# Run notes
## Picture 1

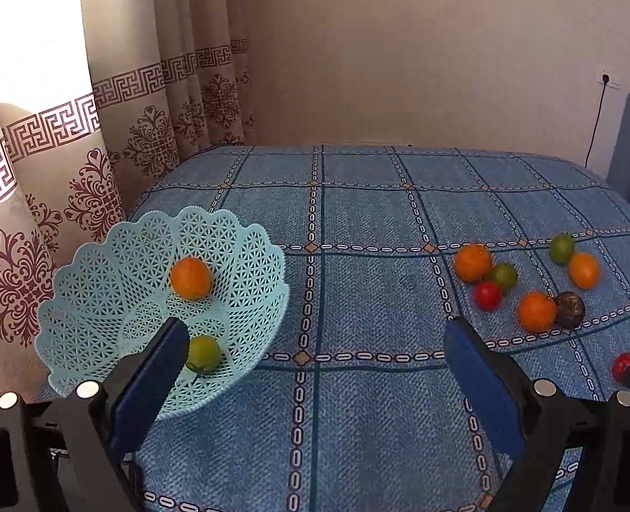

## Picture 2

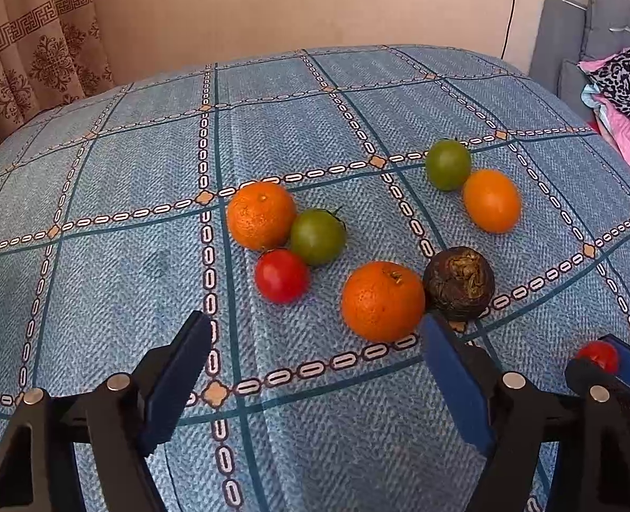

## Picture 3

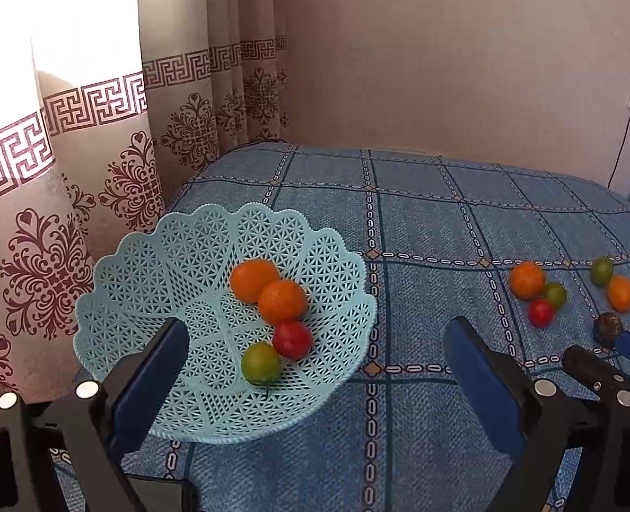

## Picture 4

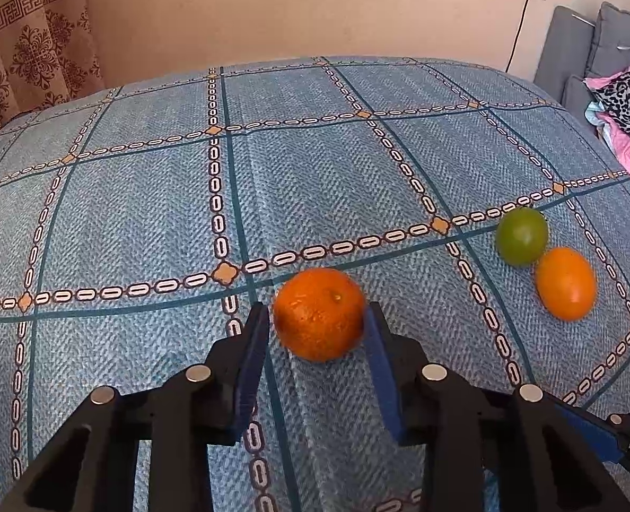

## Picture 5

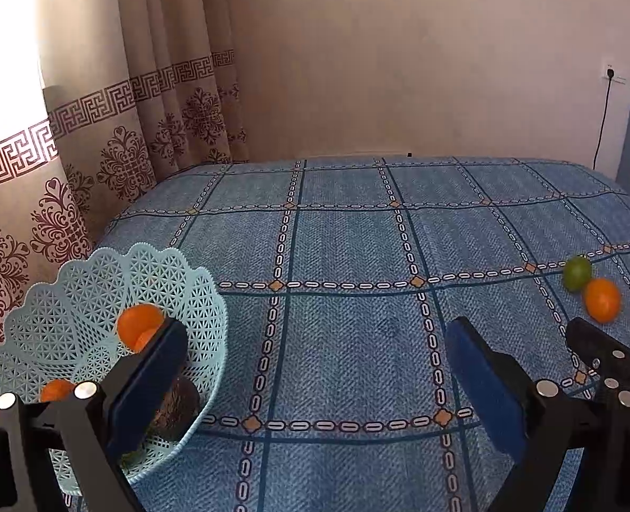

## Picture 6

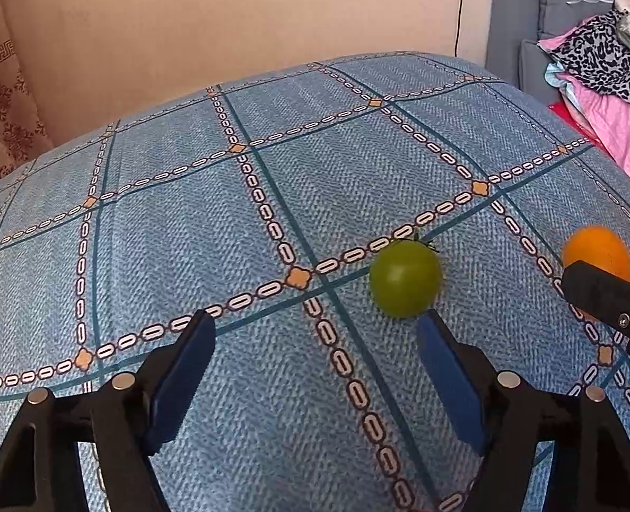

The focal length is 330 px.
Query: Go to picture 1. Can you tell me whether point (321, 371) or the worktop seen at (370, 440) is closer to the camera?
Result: The worktop seen at (370, 440)
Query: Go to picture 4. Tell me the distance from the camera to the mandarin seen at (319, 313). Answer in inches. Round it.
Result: 5 inches
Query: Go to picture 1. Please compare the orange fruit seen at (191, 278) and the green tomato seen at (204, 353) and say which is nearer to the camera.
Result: The green tomato
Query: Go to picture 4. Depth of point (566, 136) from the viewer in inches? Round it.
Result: 10 inches
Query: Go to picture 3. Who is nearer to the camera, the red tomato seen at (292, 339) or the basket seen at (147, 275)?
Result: The red tomato
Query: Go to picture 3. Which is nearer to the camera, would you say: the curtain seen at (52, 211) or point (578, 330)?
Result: The curtain seen at (52, 211)
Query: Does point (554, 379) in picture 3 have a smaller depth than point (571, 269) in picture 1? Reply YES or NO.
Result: YES
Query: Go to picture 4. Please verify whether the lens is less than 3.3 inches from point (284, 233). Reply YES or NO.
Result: NO
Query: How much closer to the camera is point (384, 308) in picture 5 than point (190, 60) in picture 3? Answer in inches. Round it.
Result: 6 inches
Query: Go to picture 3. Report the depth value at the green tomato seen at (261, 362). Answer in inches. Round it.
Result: 8 inches
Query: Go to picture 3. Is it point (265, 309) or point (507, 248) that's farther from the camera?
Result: Point (507, 248)
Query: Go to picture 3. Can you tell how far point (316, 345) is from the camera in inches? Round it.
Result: 9 inches
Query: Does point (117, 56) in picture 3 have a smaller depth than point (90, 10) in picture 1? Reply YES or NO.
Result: YES
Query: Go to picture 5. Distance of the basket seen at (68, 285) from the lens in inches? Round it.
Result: 9 inches
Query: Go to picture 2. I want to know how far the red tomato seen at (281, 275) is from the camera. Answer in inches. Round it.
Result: 6 inches
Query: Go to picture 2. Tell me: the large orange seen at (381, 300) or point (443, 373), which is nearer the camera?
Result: Point (443, 373)
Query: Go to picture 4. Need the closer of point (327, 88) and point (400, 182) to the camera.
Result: Point (400, 182)
